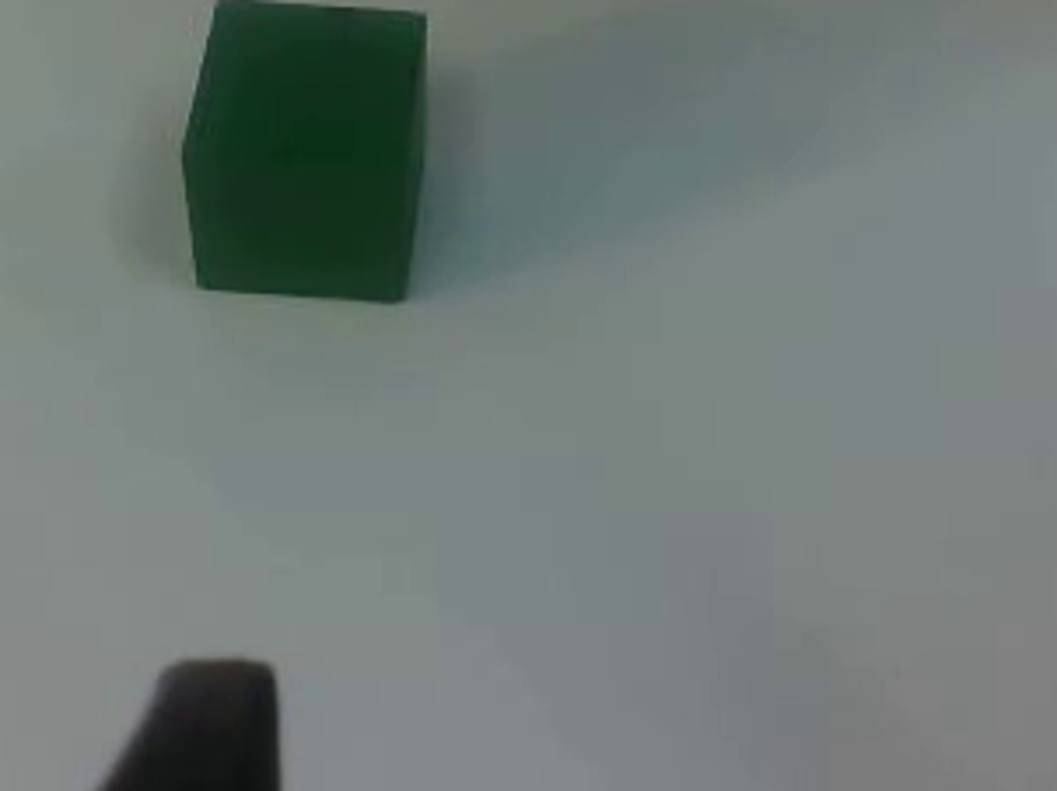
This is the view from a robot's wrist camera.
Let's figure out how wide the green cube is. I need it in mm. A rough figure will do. 51 mm
